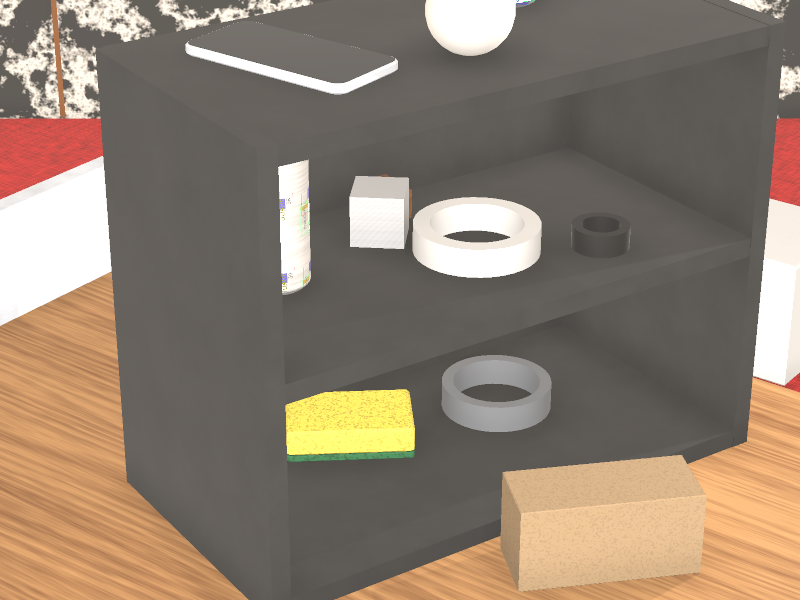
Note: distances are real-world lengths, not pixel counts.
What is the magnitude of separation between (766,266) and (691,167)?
4.739ft

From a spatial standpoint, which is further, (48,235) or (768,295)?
(768,295)

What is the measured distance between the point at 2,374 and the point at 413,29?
1.810ft

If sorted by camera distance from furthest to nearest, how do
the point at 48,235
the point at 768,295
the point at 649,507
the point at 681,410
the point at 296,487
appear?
the point at 768,295 > the point at 48,235 > the point at 681,410 > the point at 296,487 > the point at 649,507

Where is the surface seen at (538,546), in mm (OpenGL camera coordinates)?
(104, -186, -1454)

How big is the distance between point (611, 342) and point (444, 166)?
23.9cm

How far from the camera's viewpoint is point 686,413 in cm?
168.3

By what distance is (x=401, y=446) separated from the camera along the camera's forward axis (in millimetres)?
1609

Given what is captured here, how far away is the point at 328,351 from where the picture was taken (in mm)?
1399

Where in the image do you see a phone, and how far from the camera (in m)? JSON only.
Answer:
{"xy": [292, 57], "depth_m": 1.403}

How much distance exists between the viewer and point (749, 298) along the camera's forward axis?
160.2 cm

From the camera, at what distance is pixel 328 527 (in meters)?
1.521

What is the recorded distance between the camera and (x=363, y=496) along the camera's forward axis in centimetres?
156.1

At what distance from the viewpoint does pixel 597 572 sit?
147.5 cm

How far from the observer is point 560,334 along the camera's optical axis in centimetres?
181.6

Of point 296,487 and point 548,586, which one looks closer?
point 548,586

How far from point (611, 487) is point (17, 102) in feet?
9.480

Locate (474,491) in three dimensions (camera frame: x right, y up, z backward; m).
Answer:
(0.061, -0.156, -1.568)
